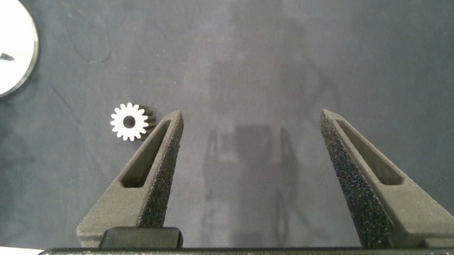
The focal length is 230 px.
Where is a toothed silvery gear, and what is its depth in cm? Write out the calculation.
Position in the image: (133, 122)
Opposite edges: (111, 121), (154, 121)
Size in the image = 154 − 111 = 43 px
True size ≈ 4.6 cm
Depth = focal length × true size / size in the image = 230 × 4.6 / 43 = 24.6 cm
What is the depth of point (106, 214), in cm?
6.8
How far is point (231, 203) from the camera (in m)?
0.274
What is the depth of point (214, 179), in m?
0.274
